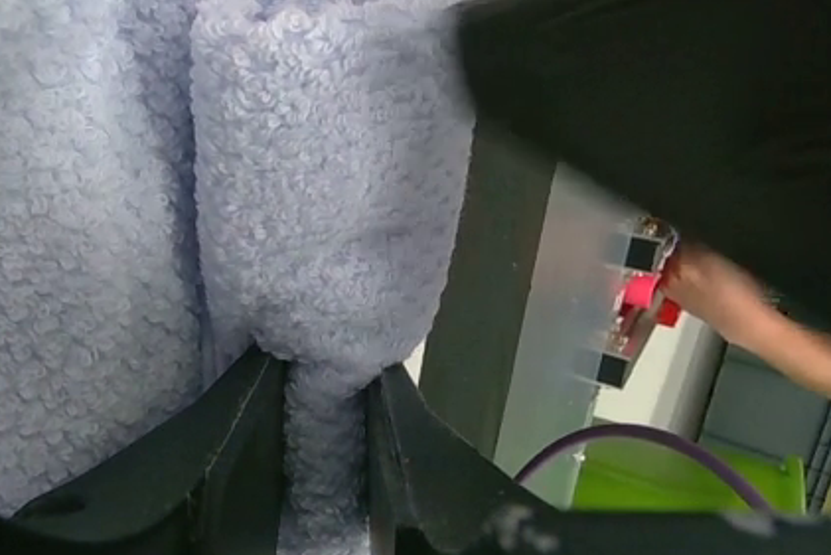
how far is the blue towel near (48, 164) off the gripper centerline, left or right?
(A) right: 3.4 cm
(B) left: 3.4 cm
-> (B)
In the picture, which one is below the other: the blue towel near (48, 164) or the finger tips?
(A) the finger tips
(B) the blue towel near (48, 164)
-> (A)
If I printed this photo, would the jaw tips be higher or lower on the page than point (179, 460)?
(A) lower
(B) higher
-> (B)
